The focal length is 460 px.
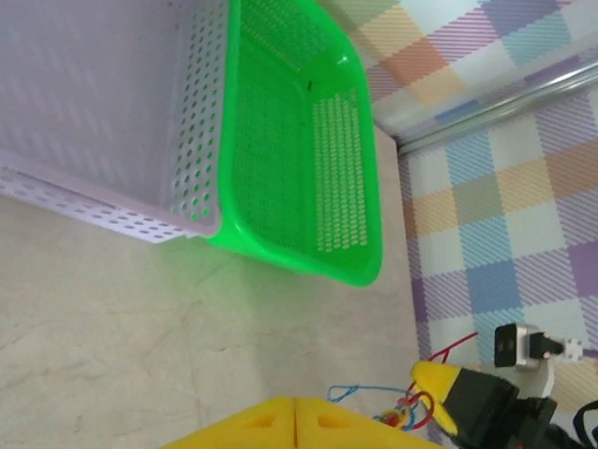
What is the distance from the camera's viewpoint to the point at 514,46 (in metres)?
0.772

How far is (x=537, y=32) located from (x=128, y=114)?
0.650 metres

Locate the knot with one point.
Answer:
[398, 410]

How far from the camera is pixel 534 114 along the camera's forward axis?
873mm

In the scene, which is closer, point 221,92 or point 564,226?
point 221,92

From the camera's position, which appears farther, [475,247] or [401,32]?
[475,247]

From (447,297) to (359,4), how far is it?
53.9cm

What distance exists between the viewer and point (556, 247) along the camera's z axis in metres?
0.785

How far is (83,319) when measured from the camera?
364 mm

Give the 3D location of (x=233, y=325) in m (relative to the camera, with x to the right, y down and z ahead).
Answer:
(-0.070, 0.108, 0.486)

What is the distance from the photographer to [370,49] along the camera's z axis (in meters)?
0.765

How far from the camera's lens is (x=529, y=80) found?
849mm

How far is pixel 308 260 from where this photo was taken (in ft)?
1.496

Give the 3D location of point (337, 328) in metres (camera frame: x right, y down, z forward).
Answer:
(0.053, 0.145, 0.633)

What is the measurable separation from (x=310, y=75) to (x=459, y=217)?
422 mm

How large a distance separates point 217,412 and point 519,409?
0.272 meters

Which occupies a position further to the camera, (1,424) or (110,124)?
(110,124)

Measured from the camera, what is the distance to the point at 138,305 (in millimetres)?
407
